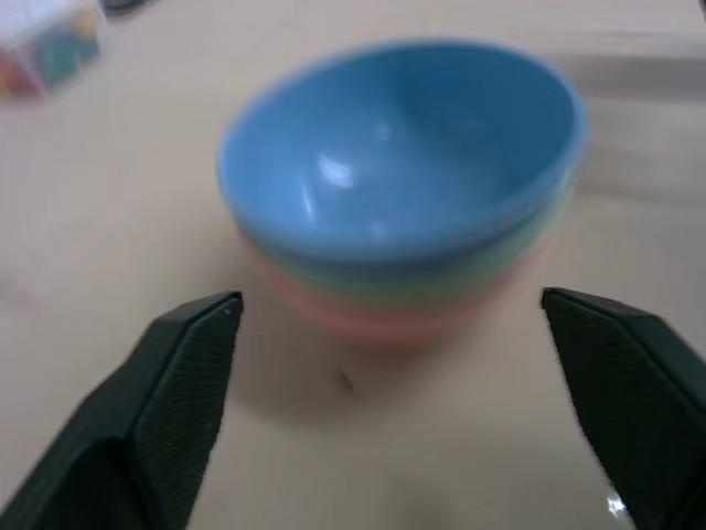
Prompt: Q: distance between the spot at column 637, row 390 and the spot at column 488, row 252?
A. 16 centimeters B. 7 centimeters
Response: B. 7 centimeters

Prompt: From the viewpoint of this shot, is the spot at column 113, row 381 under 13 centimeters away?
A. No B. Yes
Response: B. Yes

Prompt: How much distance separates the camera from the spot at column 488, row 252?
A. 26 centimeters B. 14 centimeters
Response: B. 14 centimeters

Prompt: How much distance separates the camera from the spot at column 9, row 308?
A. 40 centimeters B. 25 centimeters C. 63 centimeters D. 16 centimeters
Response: B. 25 centimeters

